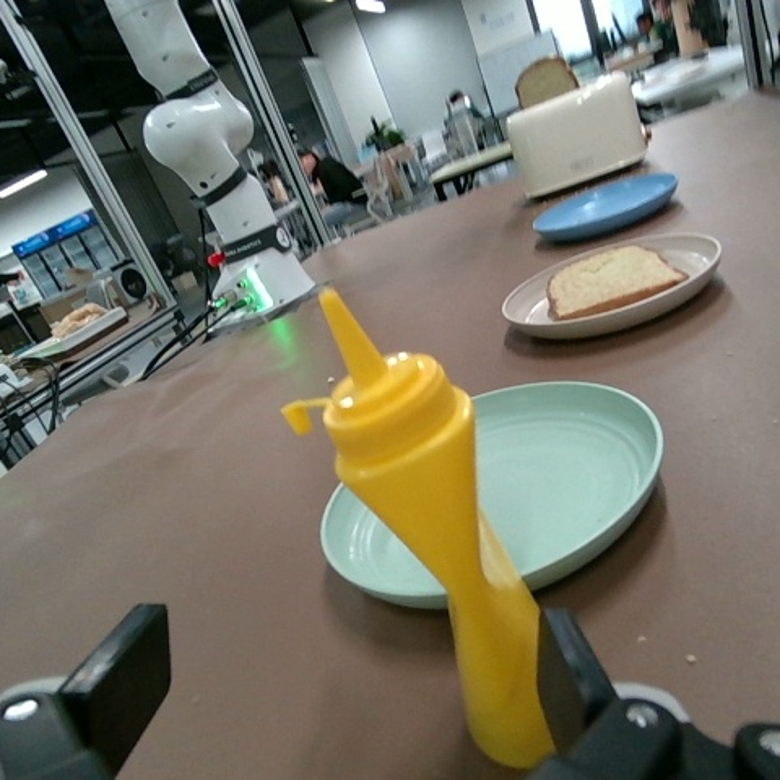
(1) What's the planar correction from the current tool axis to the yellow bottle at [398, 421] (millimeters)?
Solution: Right by 10 mm, then up by 51 mm
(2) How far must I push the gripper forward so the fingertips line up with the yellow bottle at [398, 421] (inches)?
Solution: 0.4 in
